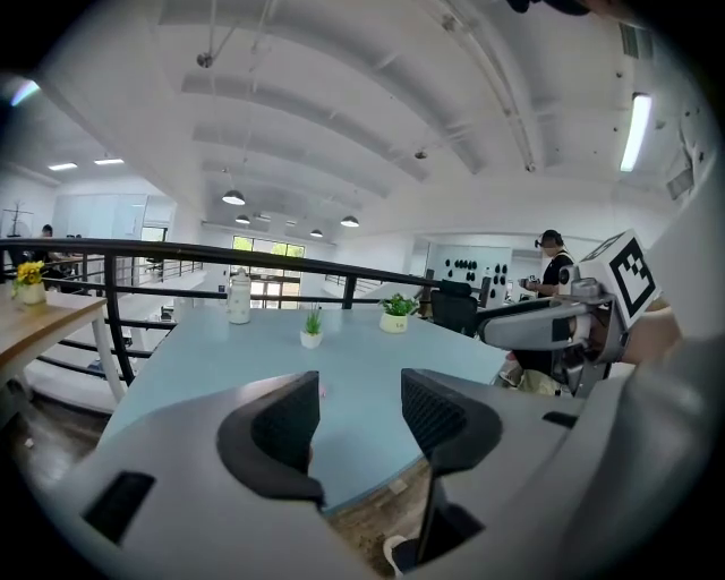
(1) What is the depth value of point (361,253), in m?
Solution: Approximately 5.90 meters.
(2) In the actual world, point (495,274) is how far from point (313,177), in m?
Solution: Approximately 5.87 meters.
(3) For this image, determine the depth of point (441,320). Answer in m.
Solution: Approximately 1.58 meters.
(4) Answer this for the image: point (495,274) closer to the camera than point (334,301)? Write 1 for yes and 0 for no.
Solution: 0
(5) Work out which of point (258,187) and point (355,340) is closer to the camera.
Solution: Point (355,340).
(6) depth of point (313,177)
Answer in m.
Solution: Approximately 4.21 meters.
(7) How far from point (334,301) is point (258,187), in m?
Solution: Approximately 5.50 meters.
